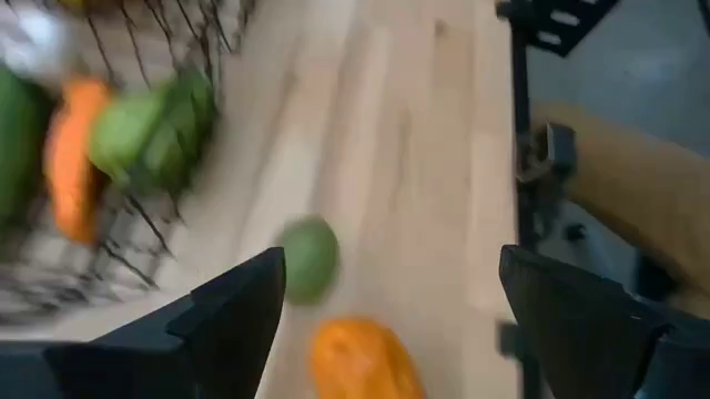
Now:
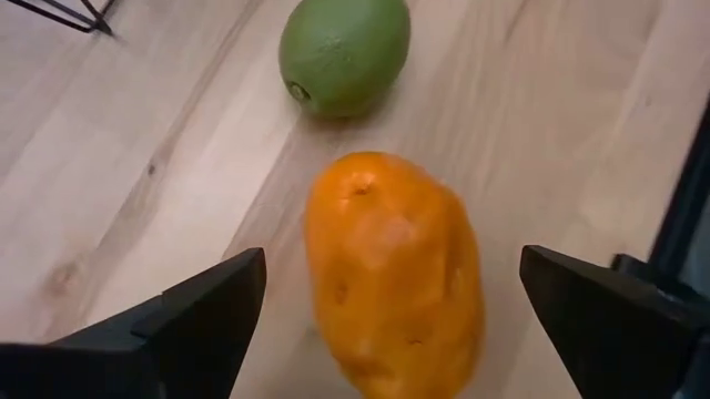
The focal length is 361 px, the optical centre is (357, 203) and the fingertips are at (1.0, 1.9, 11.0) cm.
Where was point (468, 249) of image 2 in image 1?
[403, 359]
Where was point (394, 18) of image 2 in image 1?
[322, 241]
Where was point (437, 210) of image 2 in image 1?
[380, 344]
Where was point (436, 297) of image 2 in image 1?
[393, 394]
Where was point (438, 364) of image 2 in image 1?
out of view
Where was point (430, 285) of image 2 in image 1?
[387, 388]
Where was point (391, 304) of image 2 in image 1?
out of view
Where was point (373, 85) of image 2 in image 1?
[323, 276]
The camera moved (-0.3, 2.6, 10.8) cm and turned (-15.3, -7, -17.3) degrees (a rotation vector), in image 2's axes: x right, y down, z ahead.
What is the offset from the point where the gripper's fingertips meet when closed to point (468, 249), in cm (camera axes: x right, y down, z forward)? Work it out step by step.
In image 1: (403, 359)
Lens distortion: small
With the camera's turn undone = (403, 359) rotated by (15.3, 7, 17.3) degrees = (411, 269)
Shift in x = 411 - 468 = -57 px
Pixels from centre = 411 - 357 = 54 px
Depth = (focal length * move right - pixels from centre * move ahead) / shift = (361 * (-0.3) - 54 * 10.8) / (-57) = (-108.3 - 583.2) / (-57) = -691.5 / (-57) = 12.1 cm
Right of the camera = (x - centre x) * depth / focal length = (468 - 357) * 12.1 / 361 = 3.7 cm
Down from the camera = (y - centre y) * depth / focal length = (249 - 203) * 12.1 / 361 = 1.5 cm
Offset = (right, down, depth) - fingertips = (3.7, 1.5, 12.1) - (1.0, 1.9, 11.0) = (2.7, -0.4, 1.1) cm
Between the fingers? maybe
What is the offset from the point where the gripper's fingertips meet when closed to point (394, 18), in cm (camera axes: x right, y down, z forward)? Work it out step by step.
In image 1: (322, 241)
Lens distortion: small
With the camera's turn undone = (322, 241) rotated by (15.3, 7, 17.3) degrees = (371, 140)
Shift in y = 140 - 18 = 122 px
Pixels from centre = 140 - 203 = -63 px
Depth = (focal length * move down - pixels from centre * move ahead) / shift = (361 * 2.6 - (-63) * 10.8) / 122 = (938.6 - (-680.4)) / 122 = 1619 / 122 = 13.3 cm
Right of the camera = (x - centre x) * depth / focal length = (394 - 357) * 13.3 / 361 = 1.4 cm
Down from the camera = (y - centre y) * depth / focal length = (18 - 203) * 13.3 / 361 = -6.8 cm
Offset = (right, down, depth) - fingertips = (1.4, -6.8, 13.3) - (1.0, 1.9, 11.0) = (0.4, -8.7, 2.3) cm
Between the fingers? no
